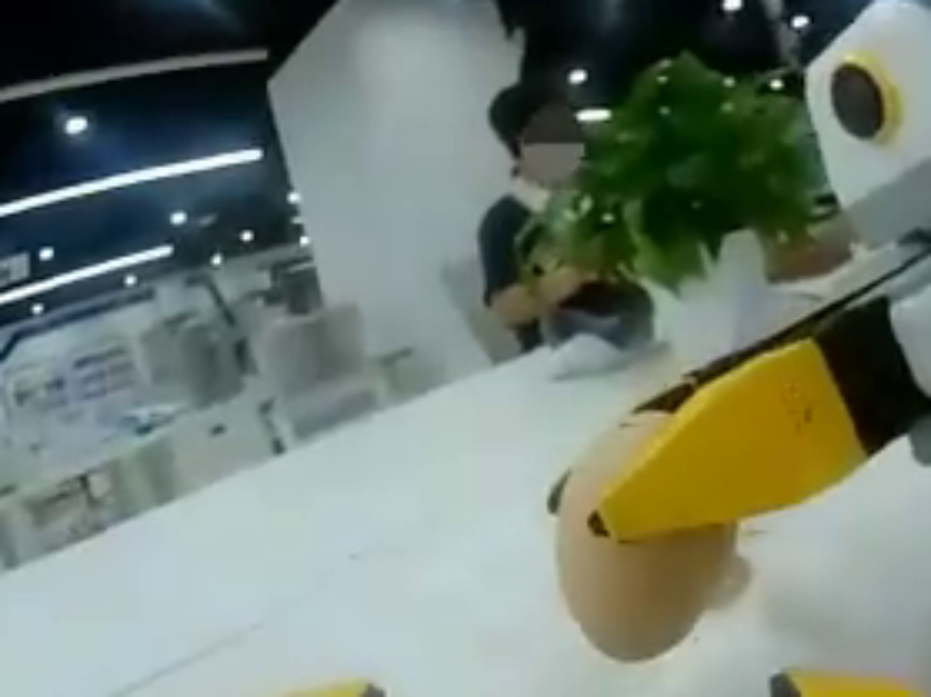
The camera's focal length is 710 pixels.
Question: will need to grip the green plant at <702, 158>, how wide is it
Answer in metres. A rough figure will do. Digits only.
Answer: 0.25

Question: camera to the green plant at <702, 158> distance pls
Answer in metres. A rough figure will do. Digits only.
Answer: 0.71

